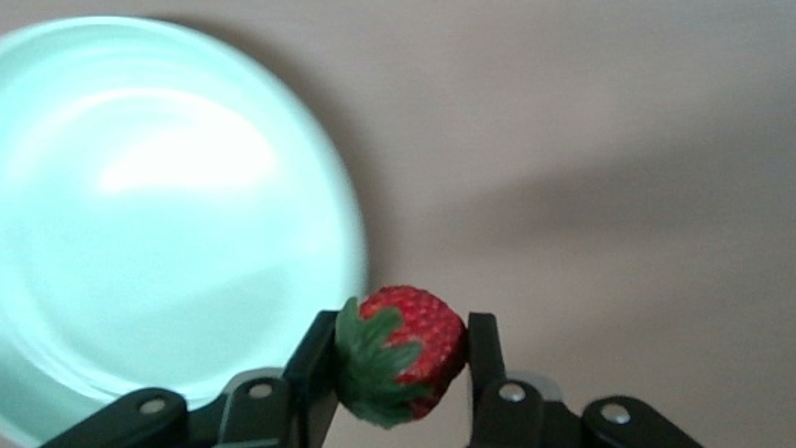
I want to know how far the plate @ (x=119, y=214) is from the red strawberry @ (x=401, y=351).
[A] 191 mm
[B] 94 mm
A
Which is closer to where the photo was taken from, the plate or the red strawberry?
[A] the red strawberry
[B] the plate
A
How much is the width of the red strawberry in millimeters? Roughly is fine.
29 mm
